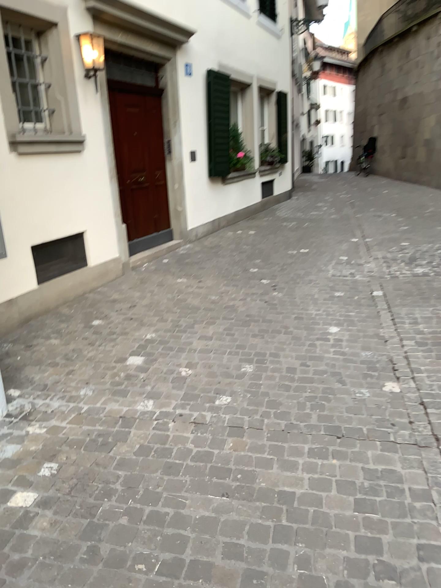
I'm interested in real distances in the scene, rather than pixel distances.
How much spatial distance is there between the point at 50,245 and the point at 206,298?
58.6 inches

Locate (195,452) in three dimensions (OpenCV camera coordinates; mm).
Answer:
(-129, 789, 2414)

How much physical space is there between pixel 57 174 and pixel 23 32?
1.15m

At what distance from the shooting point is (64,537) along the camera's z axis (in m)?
1.92

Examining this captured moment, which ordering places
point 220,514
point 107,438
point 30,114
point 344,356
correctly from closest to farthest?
point 220,514 < point 107,438 < point 344,356 < point 30,114

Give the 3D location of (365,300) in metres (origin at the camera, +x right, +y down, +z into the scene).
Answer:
(1.32, 0.08, 4.50)

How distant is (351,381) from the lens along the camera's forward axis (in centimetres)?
305

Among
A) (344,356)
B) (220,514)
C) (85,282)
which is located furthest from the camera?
(85,282)

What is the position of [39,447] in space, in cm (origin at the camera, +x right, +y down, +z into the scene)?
(-92, 78, 247)

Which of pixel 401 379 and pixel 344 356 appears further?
pixel 344 356

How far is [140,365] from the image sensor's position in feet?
11.0

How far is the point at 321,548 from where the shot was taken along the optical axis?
6.01 ft

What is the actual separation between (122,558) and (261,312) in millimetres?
2656

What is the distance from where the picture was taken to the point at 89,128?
4980mm

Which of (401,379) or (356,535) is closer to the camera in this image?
(356,535)

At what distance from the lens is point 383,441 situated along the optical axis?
247 centimetres

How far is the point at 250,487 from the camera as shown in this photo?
7.12ft

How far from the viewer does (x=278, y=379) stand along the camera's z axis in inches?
122

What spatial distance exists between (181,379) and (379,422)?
1.23m

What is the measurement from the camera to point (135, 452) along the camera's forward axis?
242 centimetres

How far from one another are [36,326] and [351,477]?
285 cm

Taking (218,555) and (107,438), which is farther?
(107,438)

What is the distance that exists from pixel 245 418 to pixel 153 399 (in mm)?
576
